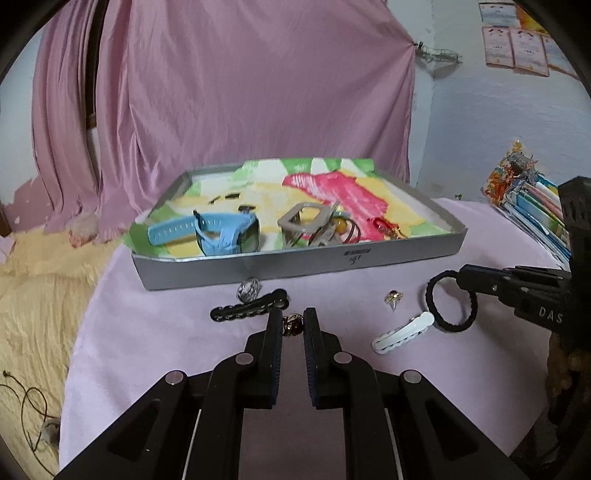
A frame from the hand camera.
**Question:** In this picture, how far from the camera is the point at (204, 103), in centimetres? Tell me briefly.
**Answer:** Depth: 72.5 cm.

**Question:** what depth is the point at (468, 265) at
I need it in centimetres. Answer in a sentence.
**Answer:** The camera is 15.3 cm from the point at (468, 265).

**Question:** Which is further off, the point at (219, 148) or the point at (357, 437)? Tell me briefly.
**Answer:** Farther: the point at (219, 148)

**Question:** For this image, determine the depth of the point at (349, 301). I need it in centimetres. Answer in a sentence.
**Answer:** It's roughly 17.1 cm from the lens.

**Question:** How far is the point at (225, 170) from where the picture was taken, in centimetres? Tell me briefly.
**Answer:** Estimated at 34.8 cm.

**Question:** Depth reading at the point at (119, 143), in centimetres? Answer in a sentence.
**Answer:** It's roughly 64.2 cm from the lens.

